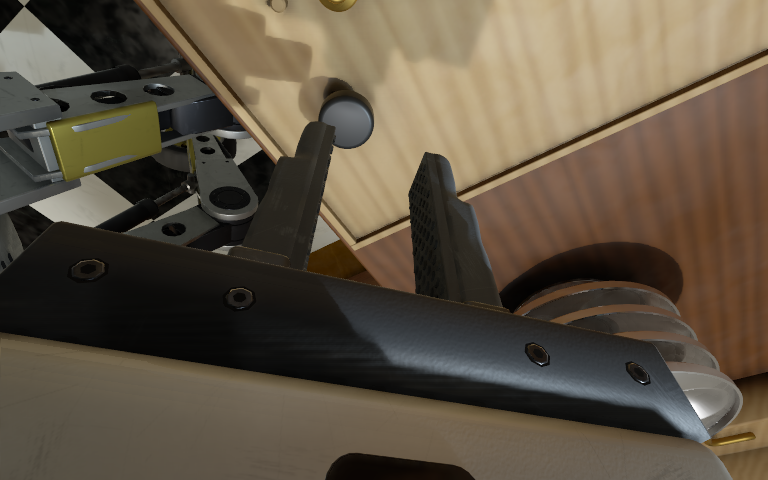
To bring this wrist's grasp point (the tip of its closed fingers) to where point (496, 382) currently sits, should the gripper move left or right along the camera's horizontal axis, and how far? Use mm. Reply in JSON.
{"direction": "right", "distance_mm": 21}

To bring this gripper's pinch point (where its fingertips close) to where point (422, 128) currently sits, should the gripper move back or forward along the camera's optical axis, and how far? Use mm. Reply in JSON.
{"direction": "forward", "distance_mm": 104}

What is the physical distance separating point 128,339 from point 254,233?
4.1cm

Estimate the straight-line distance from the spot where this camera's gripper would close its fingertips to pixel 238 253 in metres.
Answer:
0.083

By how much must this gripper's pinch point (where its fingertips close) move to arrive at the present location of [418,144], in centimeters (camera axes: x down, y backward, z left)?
(-3.4, -11.1, -2.7)

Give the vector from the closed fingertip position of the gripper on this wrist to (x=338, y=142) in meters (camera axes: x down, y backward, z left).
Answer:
(-0.027, -0.079, 0.023)

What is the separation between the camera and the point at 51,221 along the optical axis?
1.301 m

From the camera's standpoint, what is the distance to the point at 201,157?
0.827 meters

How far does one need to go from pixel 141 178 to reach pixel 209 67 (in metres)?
1.176

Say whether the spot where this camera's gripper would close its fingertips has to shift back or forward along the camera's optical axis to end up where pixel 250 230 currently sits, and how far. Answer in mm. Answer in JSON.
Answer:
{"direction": "back", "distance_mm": 61}

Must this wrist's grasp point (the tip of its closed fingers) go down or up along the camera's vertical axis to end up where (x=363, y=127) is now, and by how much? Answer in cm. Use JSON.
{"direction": "up", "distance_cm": 3.4}

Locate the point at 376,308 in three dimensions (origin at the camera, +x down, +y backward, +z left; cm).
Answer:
(1.1, -6.5, 0.1)

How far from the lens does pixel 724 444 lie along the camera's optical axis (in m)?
0.573

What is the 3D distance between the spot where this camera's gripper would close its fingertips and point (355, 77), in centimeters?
10.7

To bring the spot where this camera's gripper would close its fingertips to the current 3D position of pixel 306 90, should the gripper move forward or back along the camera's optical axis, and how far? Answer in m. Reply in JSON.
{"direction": "forward", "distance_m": 0.087}

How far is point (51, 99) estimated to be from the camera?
0.389 m

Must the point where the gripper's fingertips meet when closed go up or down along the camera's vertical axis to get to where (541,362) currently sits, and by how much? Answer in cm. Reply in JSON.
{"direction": "down", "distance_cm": 5.1}

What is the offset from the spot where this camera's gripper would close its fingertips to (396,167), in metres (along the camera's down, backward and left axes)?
(-0.020, -0.122, -0.012)

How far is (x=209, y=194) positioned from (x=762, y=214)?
74.4 centimetres

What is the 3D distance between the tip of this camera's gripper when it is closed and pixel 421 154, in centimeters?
12.3
